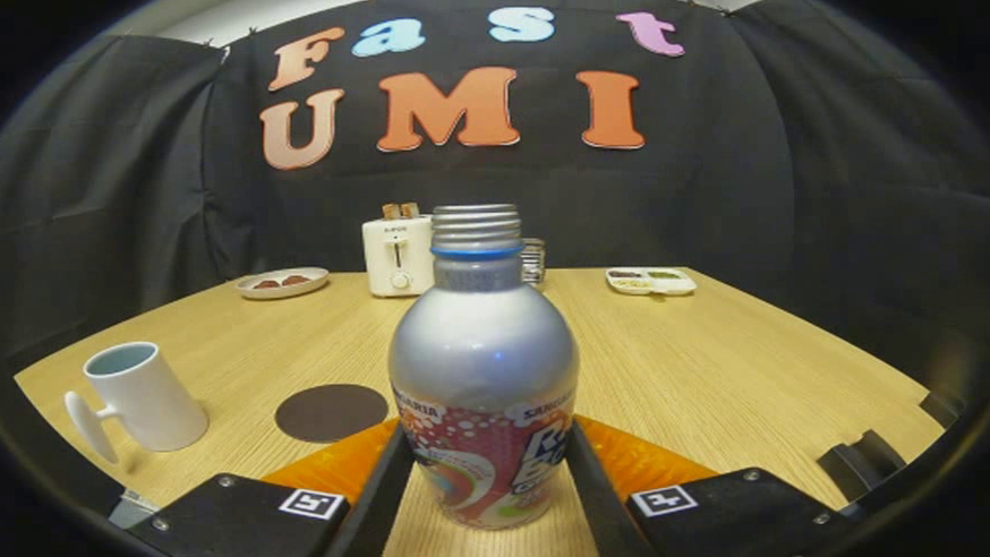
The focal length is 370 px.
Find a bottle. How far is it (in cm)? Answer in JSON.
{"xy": [484, 382], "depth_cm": 10.1}
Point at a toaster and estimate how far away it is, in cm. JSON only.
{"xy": [398, 255], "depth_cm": 66.0}
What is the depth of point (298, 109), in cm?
93.1
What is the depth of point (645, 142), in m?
0.810
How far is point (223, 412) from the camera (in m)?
0.254
